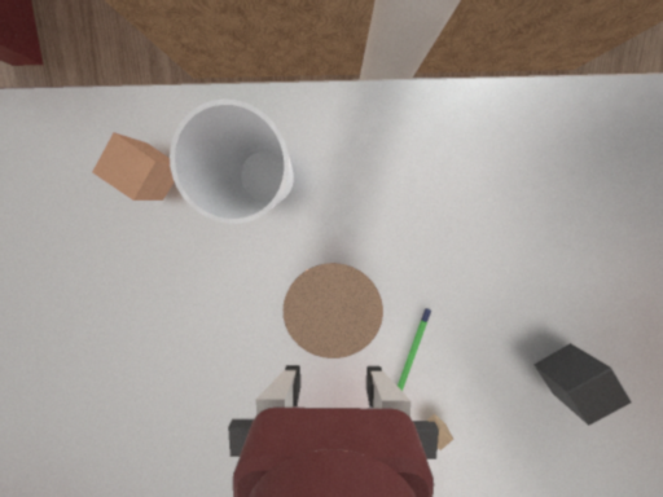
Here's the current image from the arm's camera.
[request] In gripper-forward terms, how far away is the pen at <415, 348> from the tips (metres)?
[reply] 0.095 m forward.
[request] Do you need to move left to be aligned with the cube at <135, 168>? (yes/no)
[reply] Yes
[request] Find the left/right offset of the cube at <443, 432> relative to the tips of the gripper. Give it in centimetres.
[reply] Approximately 11.4 cm to the right.
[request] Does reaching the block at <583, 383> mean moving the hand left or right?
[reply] The block at <583, 383>? right.
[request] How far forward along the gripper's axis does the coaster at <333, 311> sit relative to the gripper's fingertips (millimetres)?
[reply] About 98 mm.
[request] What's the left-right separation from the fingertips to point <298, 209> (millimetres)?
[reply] Roughly 34 mm to the left.
